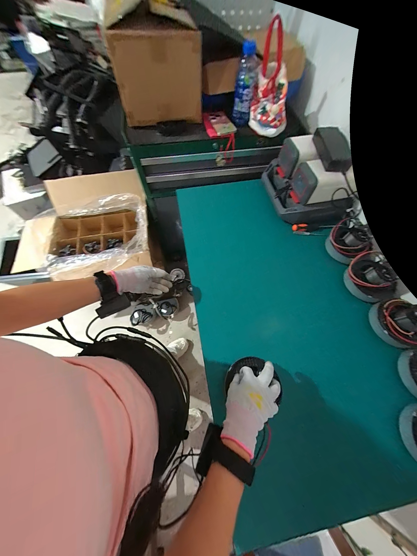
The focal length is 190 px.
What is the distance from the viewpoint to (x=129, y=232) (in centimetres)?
116.0

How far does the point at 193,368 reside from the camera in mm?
1174

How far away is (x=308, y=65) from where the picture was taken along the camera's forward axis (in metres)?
0.754

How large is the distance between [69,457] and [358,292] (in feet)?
2.295

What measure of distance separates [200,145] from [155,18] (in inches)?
12.55

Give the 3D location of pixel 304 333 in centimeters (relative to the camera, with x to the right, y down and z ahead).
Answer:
(34.7, 20.0, 68.3)

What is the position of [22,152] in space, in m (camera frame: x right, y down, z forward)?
(-1.706, -1.150, 1.738)

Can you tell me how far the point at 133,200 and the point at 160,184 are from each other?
0.413 meters

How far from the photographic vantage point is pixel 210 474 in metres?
0.273

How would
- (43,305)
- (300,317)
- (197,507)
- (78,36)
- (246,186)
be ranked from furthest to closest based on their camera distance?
(78,36) > (246,186) > (300,317) > (43,305) > (197,507)

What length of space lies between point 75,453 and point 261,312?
73.2cm

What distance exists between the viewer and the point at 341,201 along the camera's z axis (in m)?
0.625

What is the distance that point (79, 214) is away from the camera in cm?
115.5

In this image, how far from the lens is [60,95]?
3.670 feet

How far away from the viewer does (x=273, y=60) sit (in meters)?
0.649

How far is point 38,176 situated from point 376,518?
270.8 cm

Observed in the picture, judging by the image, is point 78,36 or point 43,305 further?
point 78,36

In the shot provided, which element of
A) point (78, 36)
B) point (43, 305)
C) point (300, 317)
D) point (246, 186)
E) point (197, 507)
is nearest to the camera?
point (197, 507)

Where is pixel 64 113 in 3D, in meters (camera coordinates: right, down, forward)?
(-0.890, -1.019, 1.177)

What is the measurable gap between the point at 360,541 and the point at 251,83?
73.24 inches

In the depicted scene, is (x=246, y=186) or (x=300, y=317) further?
(x=246, y=186)

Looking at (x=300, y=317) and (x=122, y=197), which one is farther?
(x=122, y=197)

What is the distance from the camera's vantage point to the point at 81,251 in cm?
111.0
